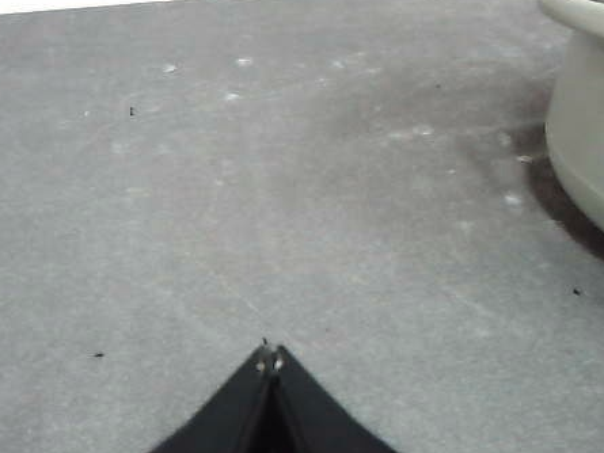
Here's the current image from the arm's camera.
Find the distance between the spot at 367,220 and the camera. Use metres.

0.342m.

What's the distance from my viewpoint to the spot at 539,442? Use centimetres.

The camera is 23.0cm from the spot at 539,442.

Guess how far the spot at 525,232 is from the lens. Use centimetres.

Roughly 33.3cm.

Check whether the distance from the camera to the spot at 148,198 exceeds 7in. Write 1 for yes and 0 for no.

1

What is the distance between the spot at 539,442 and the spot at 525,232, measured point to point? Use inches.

5.2in or so.

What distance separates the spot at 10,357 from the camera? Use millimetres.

Roughly 263mm.

